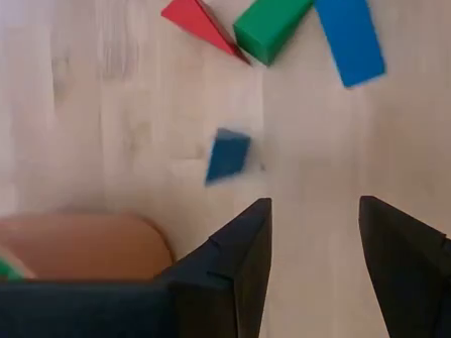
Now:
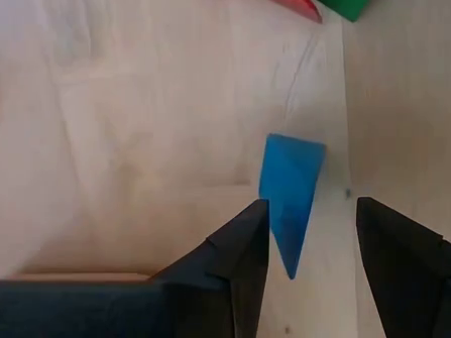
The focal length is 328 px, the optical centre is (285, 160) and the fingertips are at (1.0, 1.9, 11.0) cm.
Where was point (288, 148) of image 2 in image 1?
[226, 136]
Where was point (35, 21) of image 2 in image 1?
[96, 55]
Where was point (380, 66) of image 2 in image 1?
[283, 93]
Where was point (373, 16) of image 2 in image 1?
[279, 65]
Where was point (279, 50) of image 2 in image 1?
[230, 82]
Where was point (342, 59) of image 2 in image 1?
[262, 89]
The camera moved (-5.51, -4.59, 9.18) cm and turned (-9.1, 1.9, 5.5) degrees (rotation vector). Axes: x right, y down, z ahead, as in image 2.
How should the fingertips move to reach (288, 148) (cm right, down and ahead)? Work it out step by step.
In image 1: (226, 136)
Lens distortion: small
Without the rotation = (226, 136) rotated by (9.1, -1.9, -5.5) degrees = (209, 89)
Shift in x = 209 − 288 = -79 px
Pixels from centre = 209 − 285 = -76 px
Depth = (focal length × move right − pixels from centre × move ahead) / shift = (328 × (-5.51) − (-76) × 9.18) / (-79) = (-1807.28 − (-697.68)) / (-79) = -1109.6 / (-79) = 14.0 cm
Right of the camera = (x − centre x) × depth / focal length = (288 − 285) × 14.0 / 328 = 0.1 cm
Down from the camera = (y − centre y) × depth / focal length = (148 − 160) × 14.0 / 328 = -0.5 cm
From the fingertips = (right, down, depth) − fingertips = (0.1, -0.5, 14.0) − (1.0, 1.9, 11.0) = (-0.9, -2.4, 3.0) cm
If I closed now, would that point be between the fingertips? no
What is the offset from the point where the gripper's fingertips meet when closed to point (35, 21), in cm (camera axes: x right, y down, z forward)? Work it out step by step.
In image 1: (96, 55)
Lens distortion: small, but there's too little parallax to triangulate reliably
Estimated depth ≈ 15.5 cm
Right of the camera ≈ -12.0 cm
Down from the camera ≈ -6.7 cm
From the fingertips = (right, down, depth) − fingertips = (-12.0, -6.7, 15.5) − (1.0, 1.9, 11.0) = (-13.0, -8.6, 4.5) cm
If I closed now, would that point be between the fingertips? no
